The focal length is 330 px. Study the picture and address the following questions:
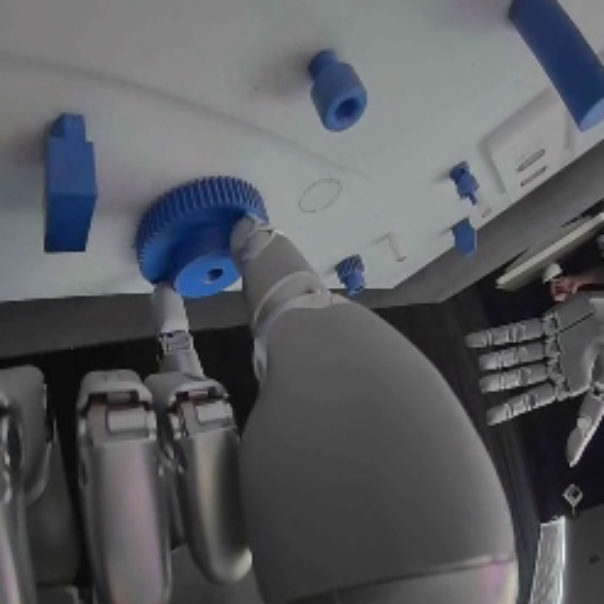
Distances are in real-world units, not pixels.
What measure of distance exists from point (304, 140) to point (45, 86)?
81 mm

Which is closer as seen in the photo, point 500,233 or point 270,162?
point 270,162

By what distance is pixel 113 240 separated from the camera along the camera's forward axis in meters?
0.12

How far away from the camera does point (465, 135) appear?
167 mm

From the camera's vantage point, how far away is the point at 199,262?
0.427ft

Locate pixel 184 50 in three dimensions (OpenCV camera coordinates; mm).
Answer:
(-25, -47, 64)

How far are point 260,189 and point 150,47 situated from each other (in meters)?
0.08

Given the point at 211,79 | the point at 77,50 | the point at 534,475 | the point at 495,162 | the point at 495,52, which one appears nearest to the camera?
the point at 77,50

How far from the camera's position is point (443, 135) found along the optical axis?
6.27 inches

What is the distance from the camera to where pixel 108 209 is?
10.9cm

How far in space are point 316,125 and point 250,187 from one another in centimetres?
4.0

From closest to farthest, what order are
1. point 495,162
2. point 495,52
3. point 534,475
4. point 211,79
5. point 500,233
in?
point 211,79 < point 495,52 < point 495,162 < point 500,233 < point 534,475

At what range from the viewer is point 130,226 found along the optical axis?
4.86 inches

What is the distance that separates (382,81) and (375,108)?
11 mm

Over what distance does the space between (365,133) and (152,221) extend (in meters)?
0.09

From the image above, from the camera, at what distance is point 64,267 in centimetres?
12.3

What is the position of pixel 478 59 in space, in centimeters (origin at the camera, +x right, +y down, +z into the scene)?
(6.7, -7.2, 10.3)

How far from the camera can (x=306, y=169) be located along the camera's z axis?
143 mm

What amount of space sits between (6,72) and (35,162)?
0.03 metres

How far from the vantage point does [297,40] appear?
7.5 centimetres

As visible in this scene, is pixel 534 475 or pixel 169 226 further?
pixel 534 475

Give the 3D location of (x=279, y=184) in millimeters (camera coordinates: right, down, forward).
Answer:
(-9, -42, 145)

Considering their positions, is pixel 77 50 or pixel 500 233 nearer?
pixel 77 50
